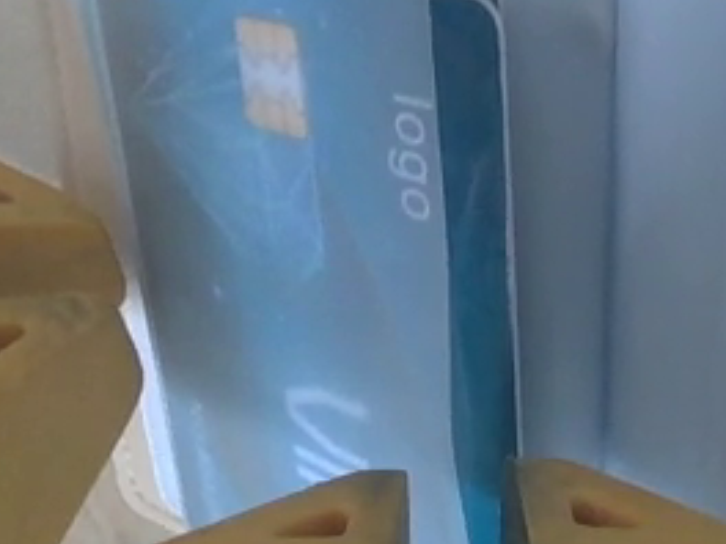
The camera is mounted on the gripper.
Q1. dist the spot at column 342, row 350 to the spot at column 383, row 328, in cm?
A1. 0.8 cm

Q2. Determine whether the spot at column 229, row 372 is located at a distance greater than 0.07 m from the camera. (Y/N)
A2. Y

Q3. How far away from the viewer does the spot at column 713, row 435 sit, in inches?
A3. 3.9 in

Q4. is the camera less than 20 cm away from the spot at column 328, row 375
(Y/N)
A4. Y

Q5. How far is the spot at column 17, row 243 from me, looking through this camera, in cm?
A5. 13.1 cm

